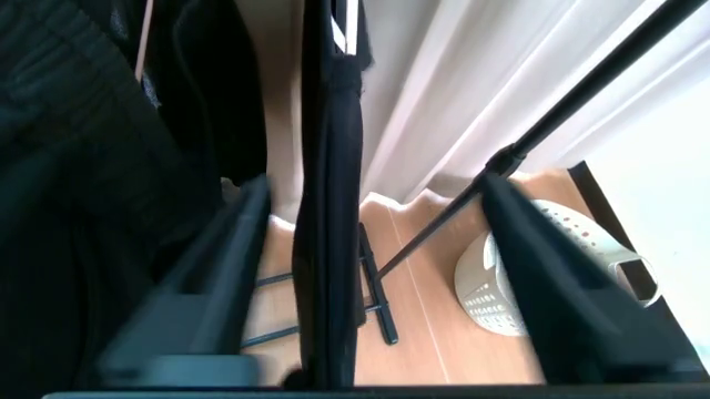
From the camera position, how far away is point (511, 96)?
0.804 m

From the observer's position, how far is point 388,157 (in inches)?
40.61

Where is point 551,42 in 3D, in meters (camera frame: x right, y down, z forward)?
(0.370, -0.287, 0.657)

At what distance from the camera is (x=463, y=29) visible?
1.932 ft

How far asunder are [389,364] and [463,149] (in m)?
0.676

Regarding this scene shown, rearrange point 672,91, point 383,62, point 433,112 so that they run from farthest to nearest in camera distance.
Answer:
point 672,91 → point 433,112 → point 383,62

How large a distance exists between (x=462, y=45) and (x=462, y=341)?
91.2 cm

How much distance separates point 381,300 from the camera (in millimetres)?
1140

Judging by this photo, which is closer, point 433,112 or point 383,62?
point 383,62

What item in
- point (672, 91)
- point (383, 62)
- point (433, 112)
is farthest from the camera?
point (672, 91)

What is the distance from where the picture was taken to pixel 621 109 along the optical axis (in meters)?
1.047

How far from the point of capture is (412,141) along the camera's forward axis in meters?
0.922

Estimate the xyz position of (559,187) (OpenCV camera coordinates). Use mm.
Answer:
(835, -42, 1430)

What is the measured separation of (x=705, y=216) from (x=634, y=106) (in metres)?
0.389

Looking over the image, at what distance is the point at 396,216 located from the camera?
131.2cm

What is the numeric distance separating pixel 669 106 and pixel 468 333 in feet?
3.067

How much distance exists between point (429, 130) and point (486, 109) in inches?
5.30

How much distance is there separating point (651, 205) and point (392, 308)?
0.931 m

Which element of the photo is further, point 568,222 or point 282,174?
point 568,222

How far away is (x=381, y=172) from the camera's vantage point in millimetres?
1112

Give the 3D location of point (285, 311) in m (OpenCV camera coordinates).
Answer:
(-0.201, 0.350, 1.104)

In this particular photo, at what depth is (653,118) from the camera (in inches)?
44.70
